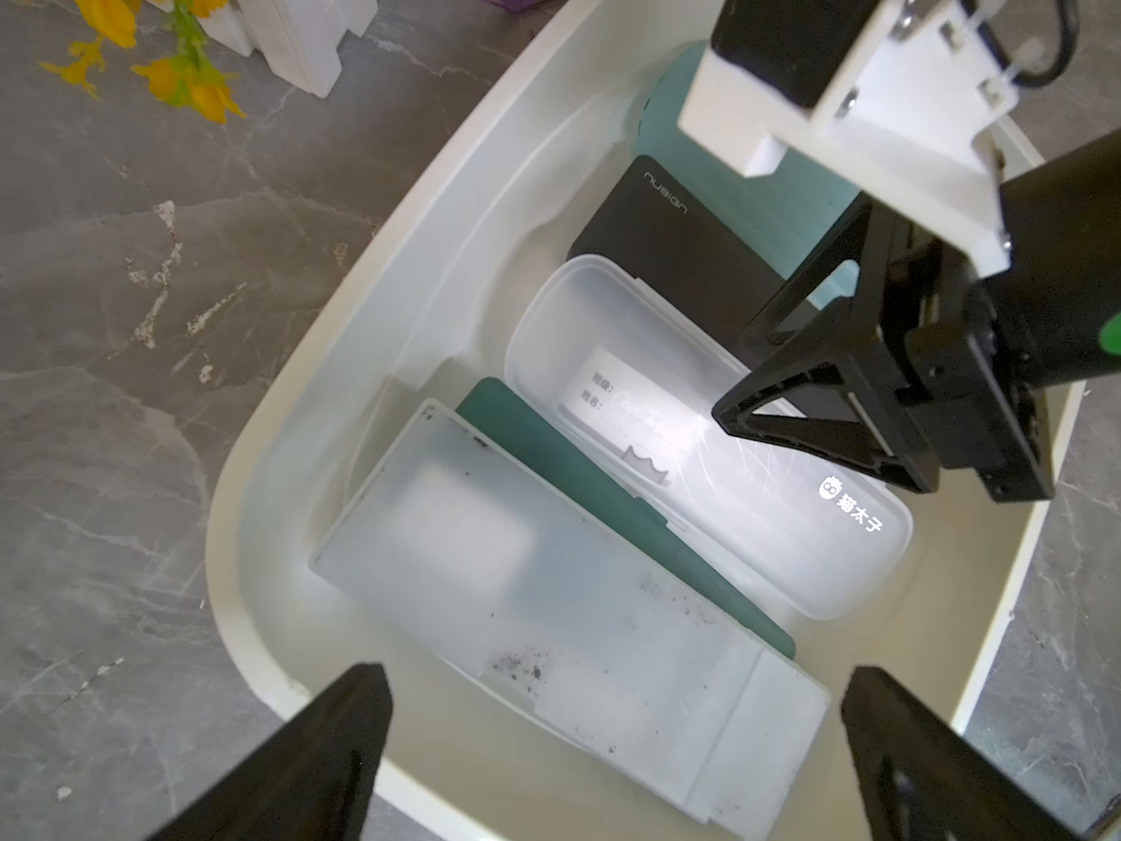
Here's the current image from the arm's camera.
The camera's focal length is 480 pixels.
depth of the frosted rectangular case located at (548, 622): 19 cm
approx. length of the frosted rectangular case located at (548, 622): 21 cm
